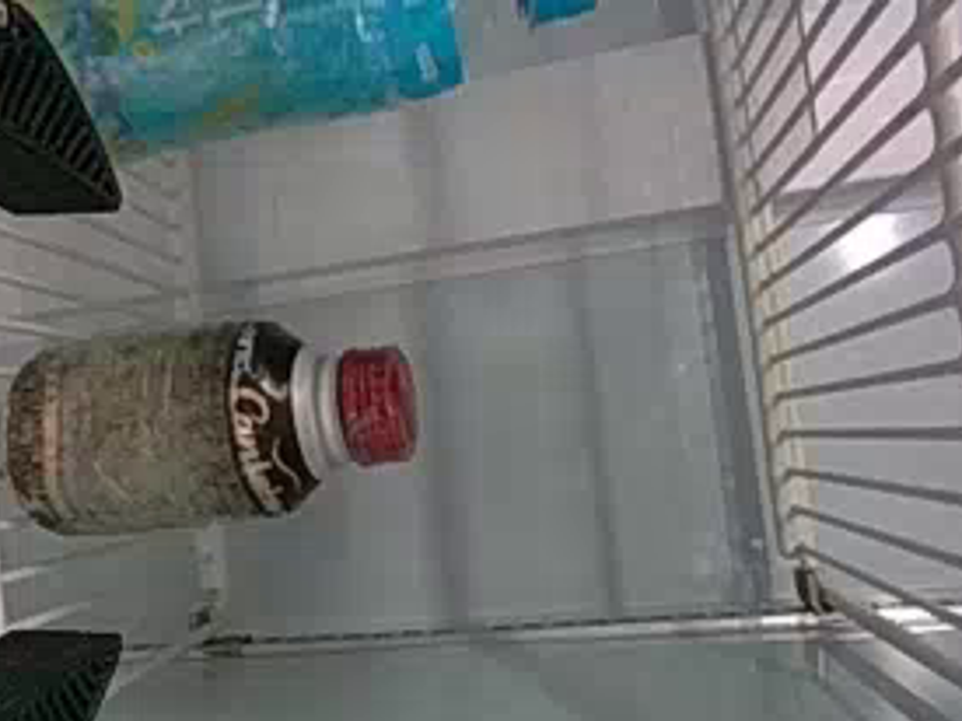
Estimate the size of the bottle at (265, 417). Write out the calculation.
Actual size ≈ 13.0 cm
Edges: (6, 447), (413, 401)
Size in pixels = √((413 − 6)² + (447 − 401)²) = 410 px
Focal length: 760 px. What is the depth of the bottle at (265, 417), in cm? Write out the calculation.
Distance = focal length × actual size / size in pixels = 760 × 13.0 / 410 = 24.1 cm
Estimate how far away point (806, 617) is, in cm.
31.6
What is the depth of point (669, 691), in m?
0.260
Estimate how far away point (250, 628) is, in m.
0.412
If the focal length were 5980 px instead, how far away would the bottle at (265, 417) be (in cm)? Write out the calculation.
Distance = focal length × actual size / size in pixels = 5980 × 13.0 / 410 = 189.6 cm
